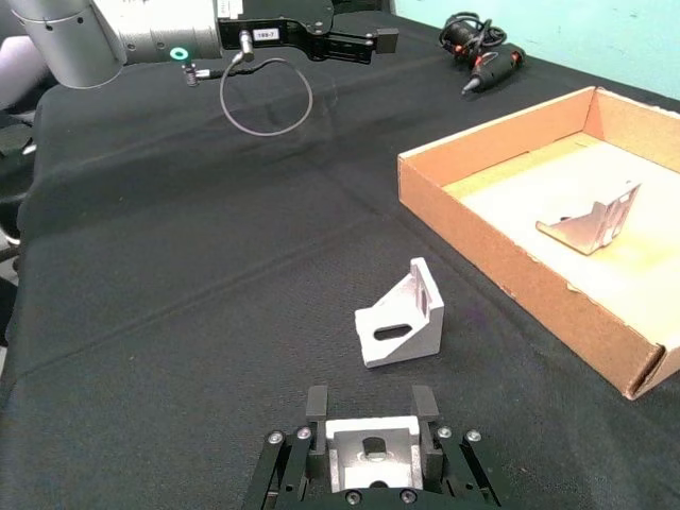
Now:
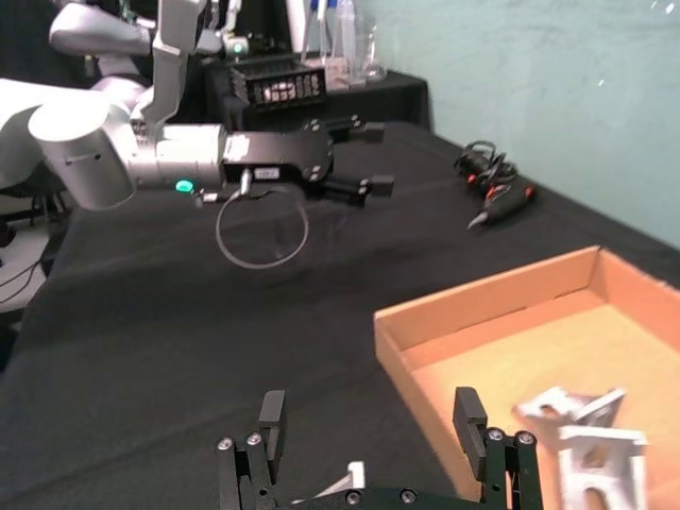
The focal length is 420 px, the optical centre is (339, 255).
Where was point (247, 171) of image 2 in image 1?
[245, 32]
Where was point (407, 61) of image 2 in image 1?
out of view
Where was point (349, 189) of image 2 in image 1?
[355, 42]
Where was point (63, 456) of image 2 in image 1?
[116, 314]
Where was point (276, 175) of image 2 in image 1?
[276, 36]
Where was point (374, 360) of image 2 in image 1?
[400, 204]
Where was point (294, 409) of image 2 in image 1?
[334, 250]
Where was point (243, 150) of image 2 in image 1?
[238, 8]
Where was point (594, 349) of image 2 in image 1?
[598, 175]
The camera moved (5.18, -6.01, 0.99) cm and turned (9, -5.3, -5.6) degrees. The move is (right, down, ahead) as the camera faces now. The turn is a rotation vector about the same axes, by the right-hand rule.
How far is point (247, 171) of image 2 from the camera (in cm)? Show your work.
Match in image 1: (245, 32)
Lens distortion: small
Corrected for the turn = (245, 32) rotated by (-9, 5.3, 5.6) degrees = (307, 107)
Disparity in y = 107 - 171 = -64 px
Pixels from centre = 107 - 255 = -148 px
Depth = (focal length * move down - pixels from centre * move ahead) / disparity = (420 * (-6.01) - (-148) * 0.99) / (-64) = (-2524.2 - (-146.52)) / (-64) = -2377.68 / (-64) = 37.2 cm
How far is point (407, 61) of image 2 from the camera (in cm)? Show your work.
Match in image 1: out of view, so can't triangulate
Estimated depth: about 136.6 cm
